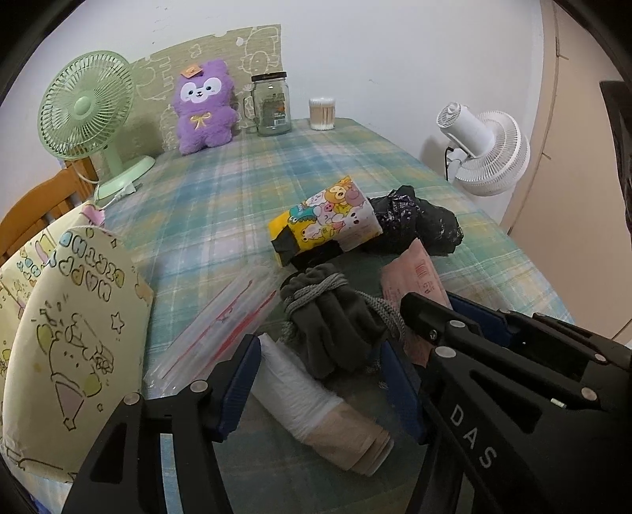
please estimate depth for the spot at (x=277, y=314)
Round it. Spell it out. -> six inches
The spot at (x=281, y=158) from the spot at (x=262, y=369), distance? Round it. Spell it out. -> thirteen inches
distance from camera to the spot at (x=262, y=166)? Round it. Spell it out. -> thirteen inches
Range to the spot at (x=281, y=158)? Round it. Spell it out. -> thirteen inches
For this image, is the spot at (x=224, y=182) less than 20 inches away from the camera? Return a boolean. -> true
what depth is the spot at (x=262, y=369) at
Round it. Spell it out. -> five inches
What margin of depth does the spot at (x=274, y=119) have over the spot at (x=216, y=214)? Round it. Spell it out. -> seven inches
